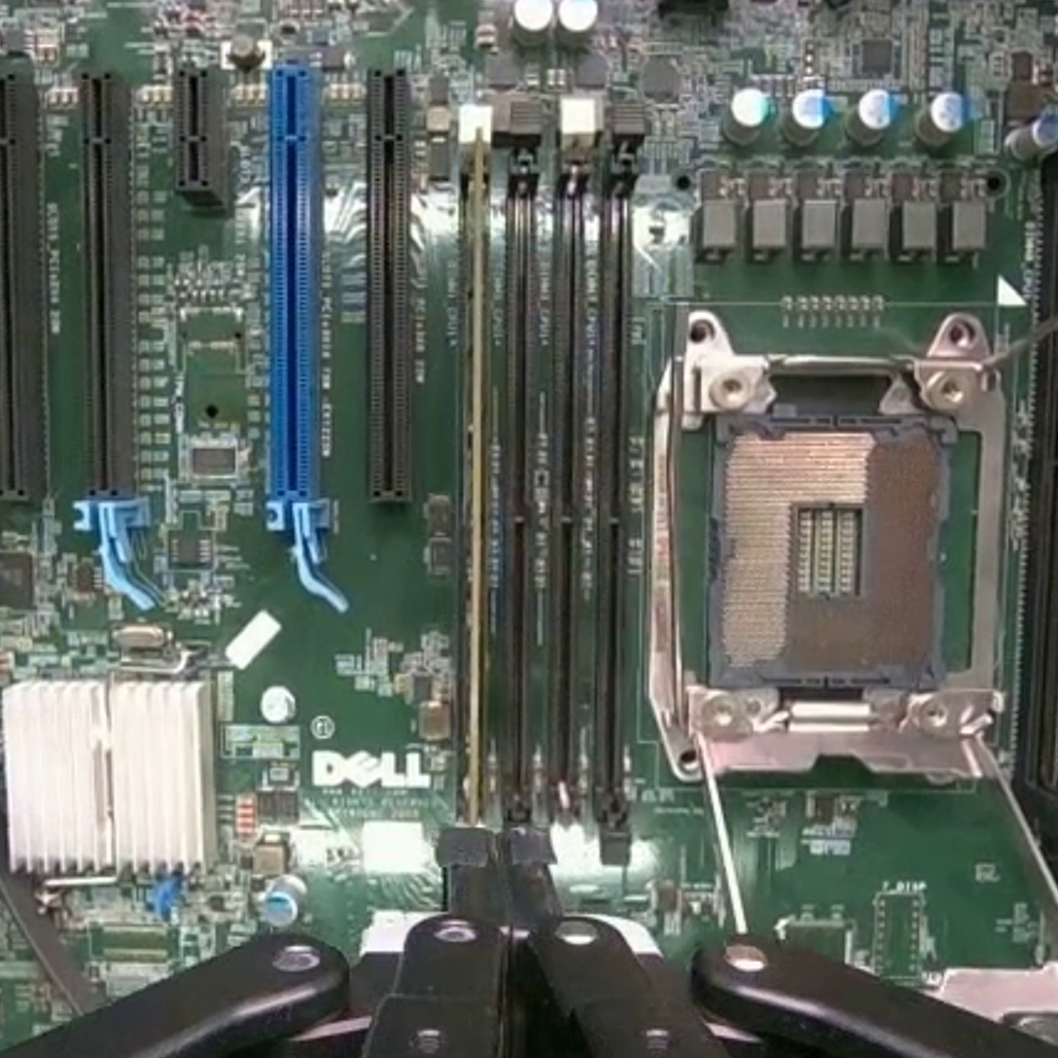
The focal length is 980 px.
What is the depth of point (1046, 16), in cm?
20.5
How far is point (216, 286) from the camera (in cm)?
21.4
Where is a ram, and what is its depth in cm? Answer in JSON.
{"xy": [476, 452], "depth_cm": 20.8}
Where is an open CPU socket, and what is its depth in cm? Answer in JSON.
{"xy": [828, 551], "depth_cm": 21.3}
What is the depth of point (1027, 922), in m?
0.22
